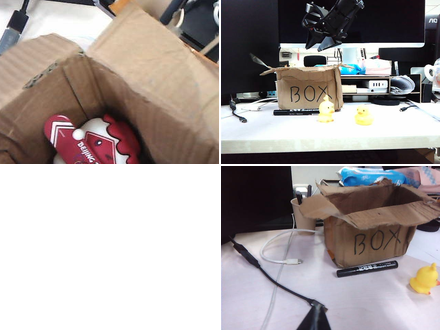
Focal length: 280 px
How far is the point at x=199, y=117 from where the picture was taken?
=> 168 millimetres
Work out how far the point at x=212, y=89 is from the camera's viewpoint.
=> 176 millimetres
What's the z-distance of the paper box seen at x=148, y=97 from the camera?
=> 187 millimetres
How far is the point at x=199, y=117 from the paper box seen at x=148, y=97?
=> 36 millimetres
